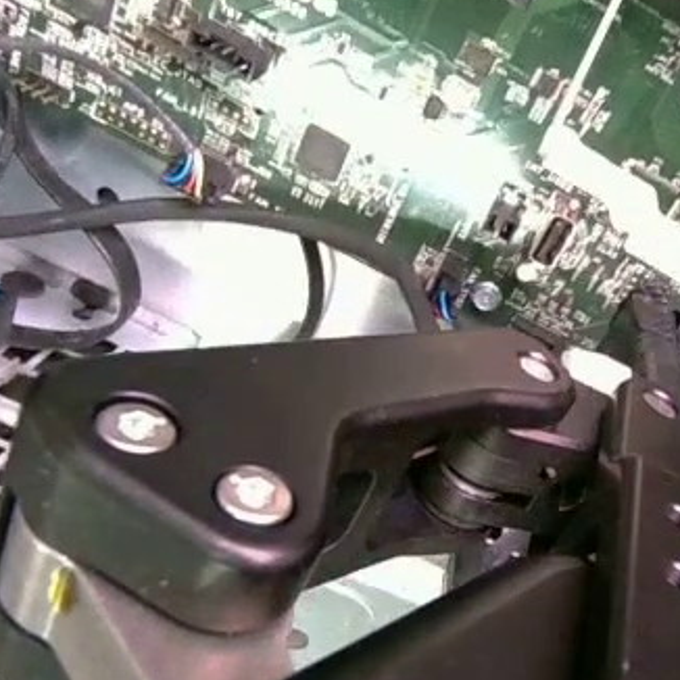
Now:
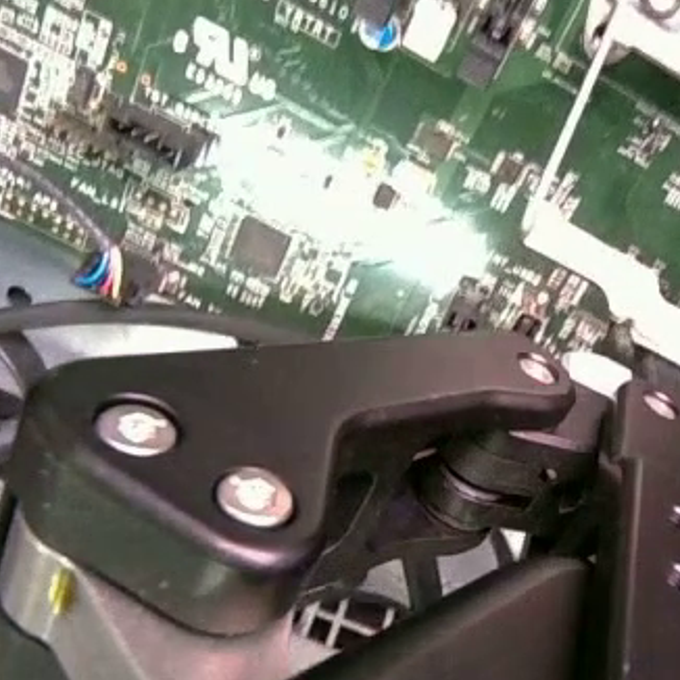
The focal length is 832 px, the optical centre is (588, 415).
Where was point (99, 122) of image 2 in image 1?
[182, 35]
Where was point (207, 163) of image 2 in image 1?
[276, 75]
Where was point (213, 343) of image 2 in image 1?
[278, 241]
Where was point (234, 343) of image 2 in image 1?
[297, 241]
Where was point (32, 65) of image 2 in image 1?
out of view
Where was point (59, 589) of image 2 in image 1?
on the gripper
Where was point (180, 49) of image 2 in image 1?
out of view
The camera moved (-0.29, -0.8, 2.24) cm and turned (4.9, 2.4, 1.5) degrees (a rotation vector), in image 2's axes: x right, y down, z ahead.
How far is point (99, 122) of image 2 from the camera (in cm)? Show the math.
Same point in image 1: (182, 35)
Lens distortion: too large to triangulate
Depth by eye ≈ 16.8 cm
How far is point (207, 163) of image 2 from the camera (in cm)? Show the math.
Same point in image 1: (276, 75)
Lens distortion: small
With the camera's turn undone = (276, 75) rotated by (-4.9, -2.4, -1.5) degrees = (238, 159)
Shift in x = 238 - 207 = 31 px
Pixels from centre = 238 - 588 = -350 px
Depth = (focal length * move right - pixels from centre * move ahead) / shift = (832 * (-0.29) - (-350) * 2.24) / 31 = (-241.28 - (-784)) / 31 = 542.72 / 31 = 17.5 cm
